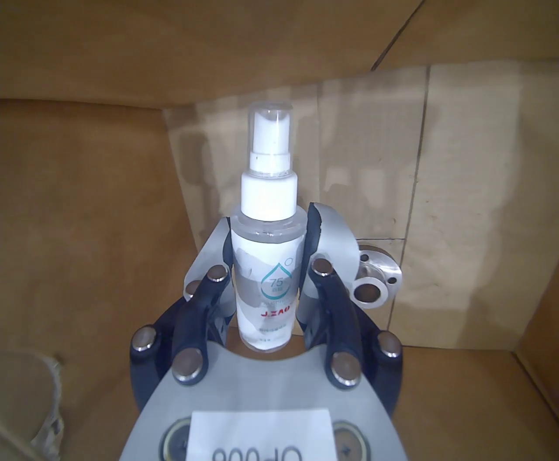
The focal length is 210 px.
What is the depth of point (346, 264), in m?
0.098
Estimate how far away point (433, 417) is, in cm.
16.3
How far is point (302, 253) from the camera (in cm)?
11.2
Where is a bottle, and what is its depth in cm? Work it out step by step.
Pixel: (268, 225)
Endpoints: (230, 224), (306, 229)
Size in pixels = √((306 - 230)² + (229 - 224)²) = 76 px
True size ≈ 3.8 cm
Depth = focal length × true size / size in pixels = 210 × 3.8 / 76 = 10.5 cm
